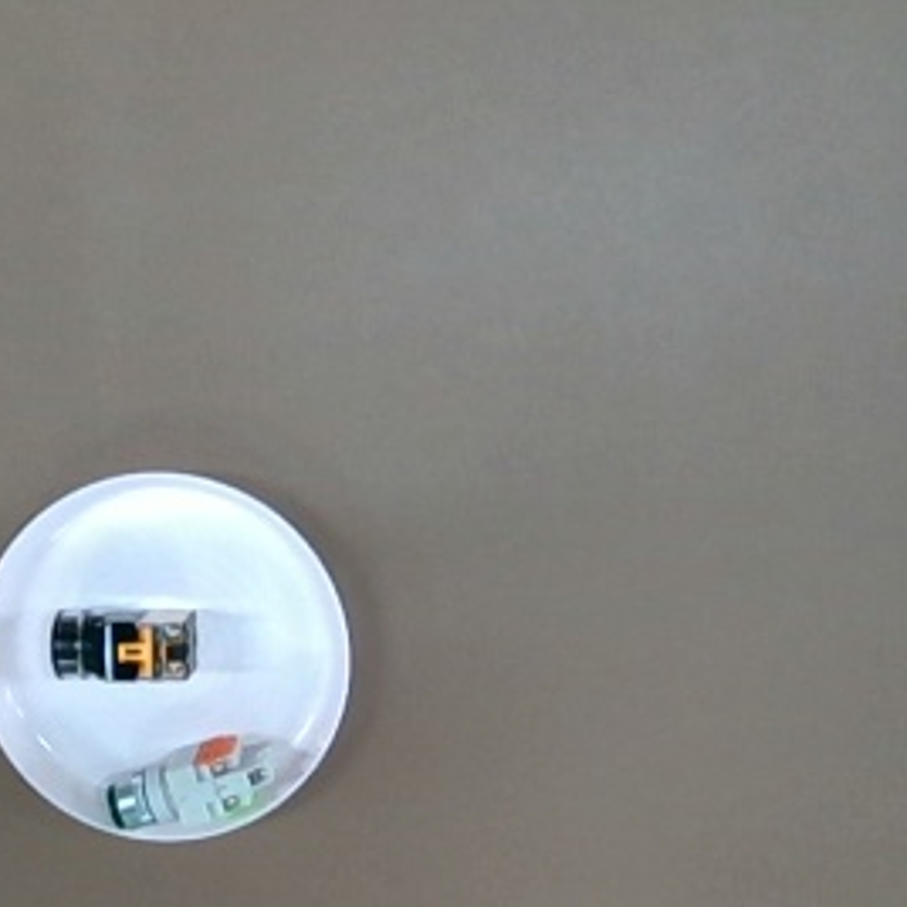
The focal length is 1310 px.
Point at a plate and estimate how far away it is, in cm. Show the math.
Pixel: (150, 543)
Edges: (162, 475), (162, 841)
Size in pixels = 841 - 475 = 366 px
Actual size: about 17.9 cm
Depth = focal length * actual size / size in pixels = 1310 * 17.9 / 366 = 64.1 cm
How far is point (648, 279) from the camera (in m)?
0.623
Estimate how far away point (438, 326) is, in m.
0.630
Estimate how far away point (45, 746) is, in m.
0.659
